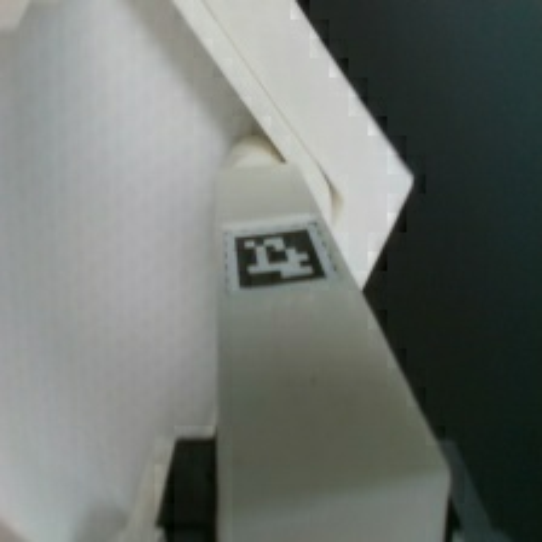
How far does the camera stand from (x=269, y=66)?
0.141 meters

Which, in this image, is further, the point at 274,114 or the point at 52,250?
the point at 52,250

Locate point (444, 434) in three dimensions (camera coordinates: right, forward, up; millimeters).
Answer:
(94, 213, -52)

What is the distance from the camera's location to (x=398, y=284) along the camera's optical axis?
0.193 meters

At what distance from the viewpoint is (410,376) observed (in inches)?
8.02

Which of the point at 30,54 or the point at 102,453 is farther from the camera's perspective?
the point at 102,453

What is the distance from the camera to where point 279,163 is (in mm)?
151

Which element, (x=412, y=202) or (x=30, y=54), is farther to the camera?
(x=412, y=202)

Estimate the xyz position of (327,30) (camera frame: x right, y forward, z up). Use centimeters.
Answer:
(2.3, 16.7, 5.8)

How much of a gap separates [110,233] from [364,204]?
0.367 feet

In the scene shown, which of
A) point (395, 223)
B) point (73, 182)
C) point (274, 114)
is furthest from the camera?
point (395, 223)

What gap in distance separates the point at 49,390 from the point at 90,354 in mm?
23

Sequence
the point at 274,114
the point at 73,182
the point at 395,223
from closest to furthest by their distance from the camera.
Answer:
the point at 274,114
the point at 73,182
the point at 395,223

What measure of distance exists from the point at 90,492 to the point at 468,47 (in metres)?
0.219

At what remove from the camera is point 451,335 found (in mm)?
202

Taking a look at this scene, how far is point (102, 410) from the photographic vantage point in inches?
7.40

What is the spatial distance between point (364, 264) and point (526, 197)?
96 millimetres

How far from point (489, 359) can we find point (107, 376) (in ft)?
0.650

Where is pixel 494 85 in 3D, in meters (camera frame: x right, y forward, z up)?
(0.103, 0.179, 0.048)

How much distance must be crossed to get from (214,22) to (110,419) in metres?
0.121

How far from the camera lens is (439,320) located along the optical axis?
0.654ft

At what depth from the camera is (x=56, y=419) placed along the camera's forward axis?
0.611ft

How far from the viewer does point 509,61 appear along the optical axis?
0.583 ft
